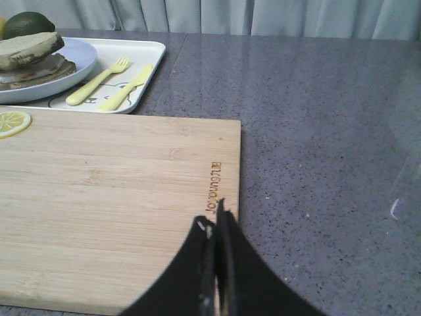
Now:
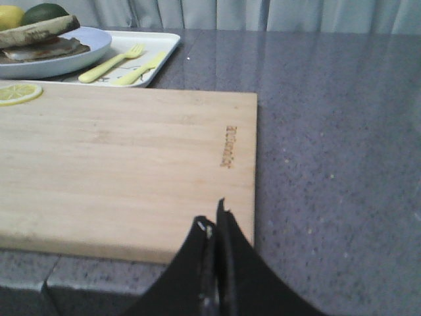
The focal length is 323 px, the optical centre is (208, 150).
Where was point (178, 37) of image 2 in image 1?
[163, 46]
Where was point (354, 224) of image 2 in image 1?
[325, 267]
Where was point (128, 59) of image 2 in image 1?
[114, 74]
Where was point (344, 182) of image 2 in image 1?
[318, 221]
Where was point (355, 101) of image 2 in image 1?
[333, 125]
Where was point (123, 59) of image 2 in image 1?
[110, 74]
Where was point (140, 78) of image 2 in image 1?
[127, 98]
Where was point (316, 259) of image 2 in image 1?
hidden
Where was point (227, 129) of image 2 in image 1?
[213, 166]
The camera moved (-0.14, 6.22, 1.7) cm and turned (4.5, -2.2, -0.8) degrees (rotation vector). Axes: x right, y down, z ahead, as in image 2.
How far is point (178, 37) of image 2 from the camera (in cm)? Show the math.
In image 1: (163, 46)
Lens distortion: small
Corrected for the turn = (163, 46) rotated by (-4.5, 2.2, 0.8) degrees = (178, 73)
Shift in y = 73 - 37 = 36 px
Pixels from centre = 73 - 150 = -77 px
Depth = (focal length * move down - pixels from centre * move ahead) / shift = (323 * 6.22 - (-77) * 1.7) / 36 = (2009.06 - (-130.9)) / 36 = 2139.96 / 36 = 59.4 cm
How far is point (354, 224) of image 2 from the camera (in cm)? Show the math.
In image 1: (325, 267)
Lens distortion: small
Corrected for the turn = (325, 267) rotated by (-4.5, 2.2, 0.8) degrees = (341, 300)
Shift in y = 300 - 224 = 76 px
Pixels from centre = 300 - 150 = 150 px
Depth = (focal length * move down - pixels from centre * move ahead) / shift = (323 * 6.22 - 150 * 1.7) / 76 = (2009.06 - 255) / 76 = 1754.06 / 76 = 23.1 cm
